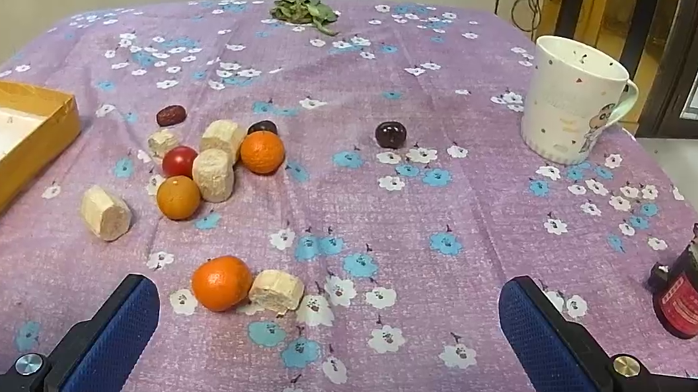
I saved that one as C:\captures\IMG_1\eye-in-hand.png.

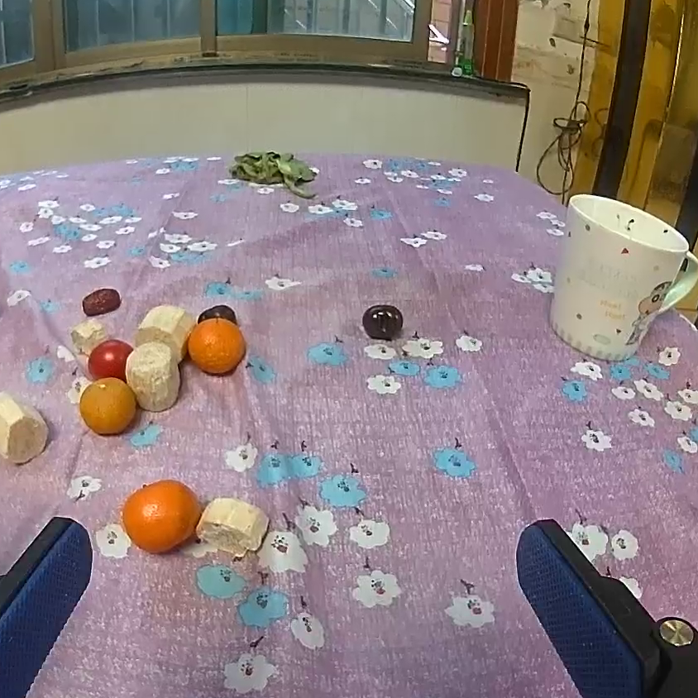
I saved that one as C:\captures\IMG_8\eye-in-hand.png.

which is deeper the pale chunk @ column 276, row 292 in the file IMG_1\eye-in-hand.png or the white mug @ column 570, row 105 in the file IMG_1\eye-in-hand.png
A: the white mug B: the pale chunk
A

